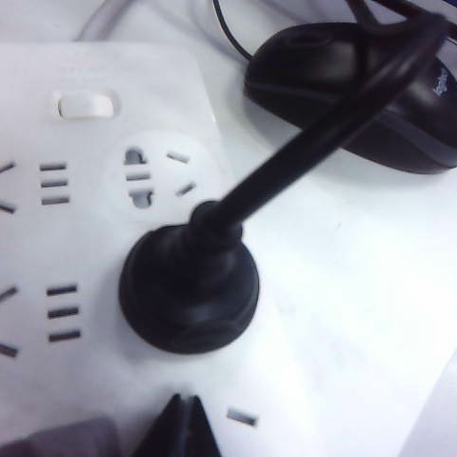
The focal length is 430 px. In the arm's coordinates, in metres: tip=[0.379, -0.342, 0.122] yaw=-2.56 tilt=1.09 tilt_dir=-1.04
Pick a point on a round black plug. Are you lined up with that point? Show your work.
Round black plug: at (188, 287)
Going straight down, the gripper lands at: (185, 407)
Gap right in the picture ≈ -0.002 m
Gap up in the picture ≈ 0.021 m
Picture right, in the arm's axes = (cos(yaw), sin(yaw)) = (cos(-2.56), sin(-2.56)) = (-0.836, -0.549)
Picture up, in the arm's axes = (-sin(yaw), cos(yaw)) = (0.549, -0.836)
Move = gap right × picture right + gap up × picture up = -0.002 × (-0.836, -0.549) + 0.021 × (0.549, -0.836) = (0.013, -0.016) m
New position = tip + move = (0.379, -0.342) + (0.013, -0.016) = (0.392, -0.358) m
Distance to move = √(0.013² + (-0.016)²) = 0.021 m
Lined up (within 0.02 m)? 0.021 ≥ 0.02, so no
